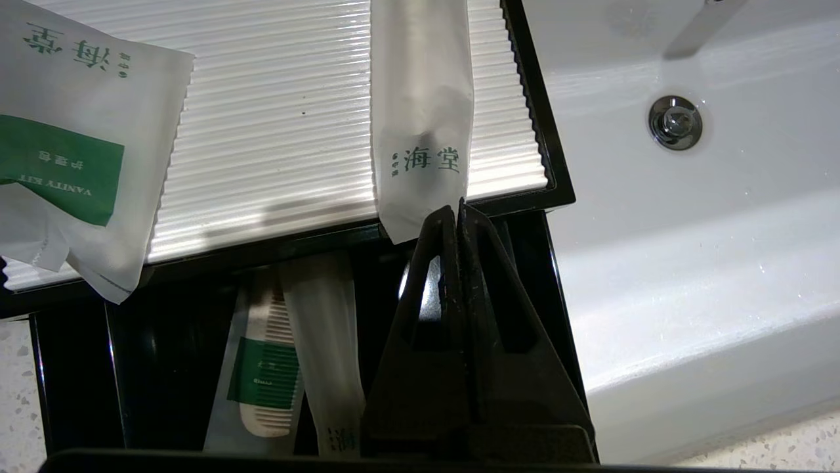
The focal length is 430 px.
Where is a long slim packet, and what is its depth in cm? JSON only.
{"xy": [420, 112], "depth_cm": 14.7}
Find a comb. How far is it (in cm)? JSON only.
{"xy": [266, 374], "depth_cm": 18.9}
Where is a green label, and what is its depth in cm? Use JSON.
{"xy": [66, 165], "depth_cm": 12.1}
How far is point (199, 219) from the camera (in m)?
0.151
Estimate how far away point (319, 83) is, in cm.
16.3
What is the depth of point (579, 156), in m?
0.379
